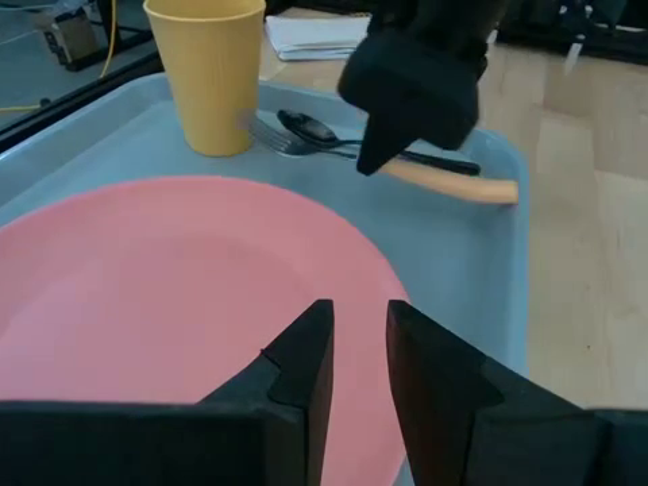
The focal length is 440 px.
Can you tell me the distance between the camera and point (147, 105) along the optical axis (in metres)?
0.385

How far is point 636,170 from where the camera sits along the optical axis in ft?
1.198

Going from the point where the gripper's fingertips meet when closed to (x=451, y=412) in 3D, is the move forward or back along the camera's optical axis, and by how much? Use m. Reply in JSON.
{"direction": "back", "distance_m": 0.044}

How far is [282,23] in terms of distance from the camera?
565mm

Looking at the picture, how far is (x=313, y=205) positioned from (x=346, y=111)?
133mm

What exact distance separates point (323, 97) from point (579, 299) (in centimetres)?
25.5

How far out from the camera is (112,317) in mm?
226

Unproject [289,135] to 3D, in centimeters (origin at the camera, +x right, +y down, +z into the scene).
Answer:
(-3.0, -9.1, 37.3)

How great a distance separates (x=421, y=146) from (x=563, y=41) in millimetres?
329

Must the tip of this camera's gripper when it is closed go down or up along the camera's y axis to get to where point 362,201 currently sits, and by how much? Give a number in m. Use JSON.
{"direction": "up", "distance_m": 0.049}

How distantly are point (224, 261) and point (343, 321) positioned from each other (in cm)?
8.3

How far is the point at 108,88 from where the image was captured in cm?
38.0

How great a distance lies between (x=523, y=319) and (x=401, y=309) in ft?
0.466

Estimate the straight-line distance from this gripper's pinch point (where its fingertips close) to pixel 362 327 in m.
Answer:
0.119

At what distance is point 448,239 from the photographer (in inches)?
11.34

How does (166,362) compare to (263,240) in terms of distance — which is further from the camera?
(263,240)

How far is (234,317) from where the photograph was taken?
23.0 cm

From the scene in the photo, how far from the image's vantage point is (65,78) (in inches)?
74.96

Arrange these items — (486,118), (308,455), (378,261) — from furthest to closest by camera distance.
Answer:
(486,118)
(378,261)
(308,455)

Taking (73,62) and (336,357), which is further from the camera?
(73,62)

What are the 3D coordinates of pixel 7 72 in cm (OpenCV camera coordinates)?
(-142.9, -77.1, 193.4)

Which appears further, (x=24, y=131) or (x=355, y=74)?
(x=24, y=131)

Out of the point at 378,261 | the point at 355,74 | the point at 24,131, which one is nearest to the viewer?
the point at 355,74

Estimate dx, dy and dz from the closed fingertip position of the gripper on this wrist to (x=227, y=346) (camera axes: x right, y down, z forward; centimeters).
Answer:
(-5.6, 3.2, 10.7)

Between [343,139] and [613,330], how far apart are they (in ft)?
0.784

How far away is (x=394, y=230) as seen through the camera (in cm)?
29.3

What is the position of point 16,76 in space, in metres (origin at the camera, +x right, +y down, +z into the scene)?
(-1.371, -0.744, 1.912)
